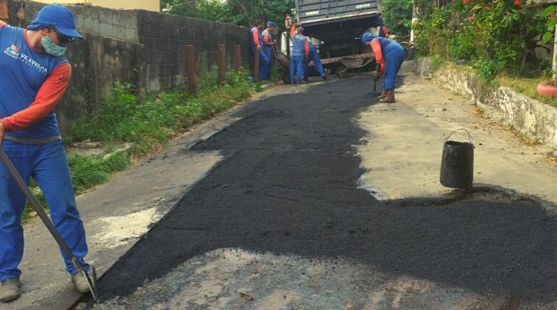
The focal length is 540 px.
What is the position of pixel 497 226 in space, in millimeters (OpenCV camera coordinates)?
(1617, 527, 3986)

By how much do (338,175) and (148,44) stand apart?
5679 millimetres

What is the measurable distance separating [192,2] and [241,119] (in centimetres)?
1447

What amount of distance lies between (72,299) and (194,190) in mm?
2133

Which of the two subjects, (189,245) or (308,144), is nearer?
(189,245)

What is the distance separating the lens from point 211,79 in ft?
39.5

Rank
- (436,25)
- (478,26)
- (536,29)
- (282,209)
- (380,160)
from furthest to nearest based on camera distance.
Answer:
(436,25)
(478,26)
(536,29)
(380,160)
(282,209)

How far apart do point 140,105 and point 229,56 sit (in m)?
5.98

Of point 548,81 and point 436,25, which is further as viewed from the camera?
point 436,25

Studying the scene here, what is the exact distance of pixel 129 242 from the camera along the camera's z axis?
402 centimetres

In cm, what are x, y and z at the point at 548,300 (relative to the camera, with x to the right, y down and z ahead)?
(148, 80, 297)

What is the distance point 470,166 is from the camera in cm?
496

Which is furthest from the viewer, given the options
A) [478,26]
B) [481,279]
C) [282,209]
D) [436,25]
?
[436,25]

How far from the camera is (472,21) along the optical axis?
10.6 metres

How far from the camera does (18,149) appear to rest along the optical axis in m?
3.08

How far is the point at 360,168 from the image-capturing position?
19.0 feet

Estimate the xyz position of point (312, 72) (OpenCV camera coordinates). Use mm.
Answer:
(1059, -2594, 16984)

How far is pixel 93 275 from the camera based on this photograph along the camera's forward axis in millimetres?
3203

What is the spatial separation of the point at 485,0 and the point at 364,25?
21.2ft

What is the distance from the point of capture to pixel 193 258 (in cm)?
366

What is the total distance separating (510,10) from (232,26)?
26.5ft

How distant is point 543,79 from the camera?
25.7 feet

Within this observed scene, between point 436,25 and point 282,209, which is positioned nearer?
point 282,209
